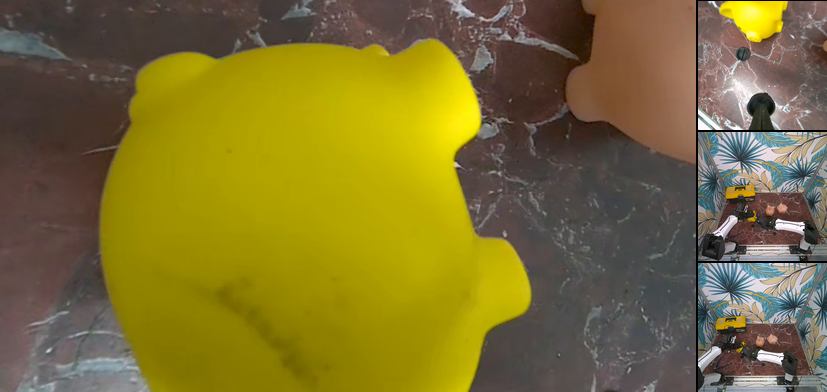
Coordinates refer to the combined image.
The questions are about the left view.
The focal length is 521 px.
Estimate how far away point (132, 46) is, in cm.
18.4
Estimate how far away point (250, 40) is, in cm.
20.1
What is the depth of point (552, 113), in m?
0.266
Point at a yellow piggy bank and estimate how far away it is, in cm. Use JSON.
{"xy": [292, 252], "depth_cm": 11.2}
